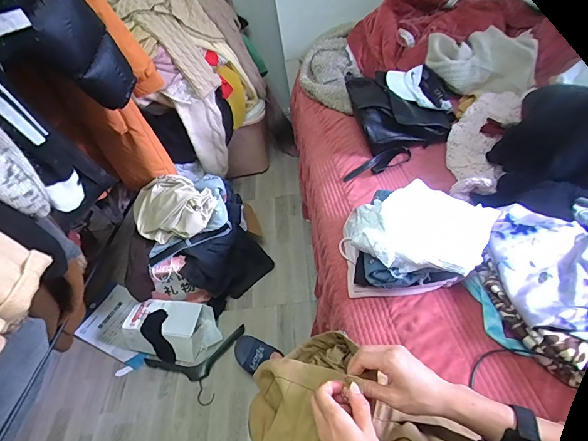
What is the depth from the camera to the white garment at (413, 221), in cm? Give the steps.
Edges: (353, 210), (482, 261)
Physical size across the view ≈ 30.0 cm
Size in pixels = √((482 - 353)² + (261 - 210)²) = 139 px
Focal length ≈ 360 px
Distance = focal length · physical size / size in pixels = 360 · 30.0 / 139 = 77.7 cm
